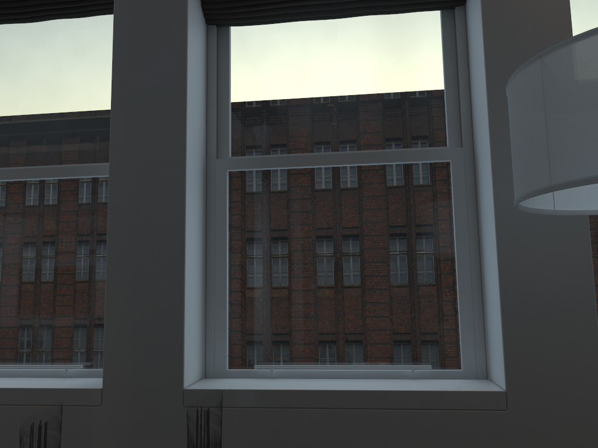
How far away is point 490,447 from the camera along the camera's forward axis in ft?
7.24

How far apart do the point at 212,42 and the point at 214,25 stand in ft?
0.33

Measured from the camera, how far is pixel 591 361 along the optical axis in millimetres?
2198

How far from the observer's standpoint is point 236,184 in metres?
2.83

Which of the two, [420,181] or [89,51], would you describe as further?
[89,51]

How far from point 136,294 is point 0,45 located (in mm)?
1895

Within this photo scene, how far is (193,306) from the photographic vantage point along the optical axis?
101 inches

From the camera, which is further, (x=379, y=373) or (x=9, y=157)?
(x=9, y=157)

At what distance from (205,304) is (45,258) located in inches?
38.2

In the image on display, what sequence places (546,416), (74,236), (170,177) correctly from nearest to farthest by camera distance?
1. (546,416)
2. (170,177)
3. (74,236)

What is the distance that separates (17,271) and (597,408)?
2985 millimetres

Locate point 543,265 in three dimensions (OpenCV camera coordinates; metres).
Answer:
(1.07, 0.18, 2.27)

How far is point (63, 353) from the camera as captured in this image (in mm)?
2832

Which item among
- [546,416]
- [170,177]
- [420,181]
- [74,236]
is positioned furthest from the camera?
[74,236]

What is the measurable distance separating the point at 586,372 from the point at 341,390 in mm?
1041

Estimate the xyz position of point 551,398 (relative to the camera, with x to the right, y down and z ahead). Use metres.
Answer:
(1.07, 0.74, 2.20)

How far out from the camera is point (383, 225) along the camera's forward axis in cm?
271

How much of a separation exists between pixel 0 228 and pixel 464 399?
2.64 m

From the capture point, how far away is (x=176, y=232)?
2490mm

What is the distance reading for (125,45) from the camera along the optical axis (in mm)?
2645

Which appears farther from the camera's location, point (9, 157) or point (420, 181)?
point (9, 157)

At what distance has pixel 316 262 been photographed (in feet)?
8.94

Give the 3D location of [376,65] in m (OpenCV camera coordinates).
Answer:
(0.43, -0.87, 2.86)
